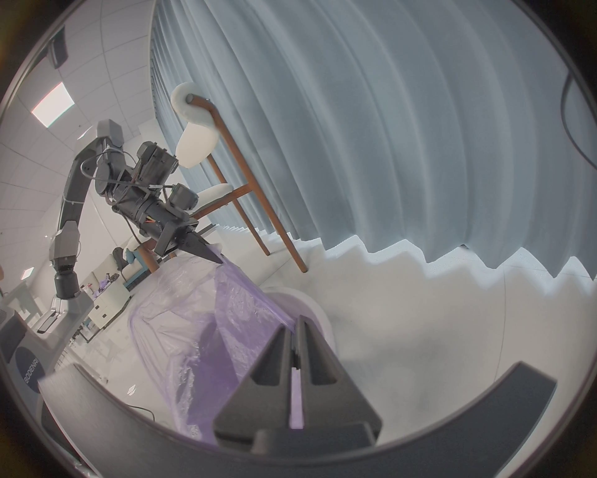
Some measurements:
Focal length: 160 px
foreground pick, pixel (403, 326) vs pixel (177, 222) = pixel (177, 222)
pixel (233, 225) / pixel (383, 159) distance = 74.3 inches
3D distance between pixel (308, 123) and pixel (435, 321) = 26.0 inches
